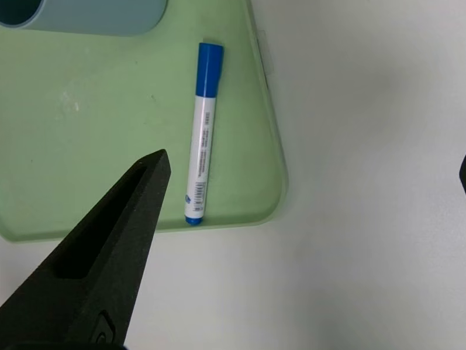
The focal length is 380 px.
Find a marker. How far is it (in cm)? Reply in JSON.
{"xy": [211, 50], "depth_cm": 27.1}
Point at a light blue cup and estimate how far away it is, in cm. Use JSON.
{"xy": [83, 0], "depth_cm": 21.9}
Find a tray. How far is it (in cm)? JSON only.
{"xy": [71, 101], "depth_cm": 35.6}
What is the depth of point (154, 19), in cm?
28.7
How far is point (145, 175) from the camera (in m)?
0.104
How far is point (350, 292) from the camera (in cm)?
29.3
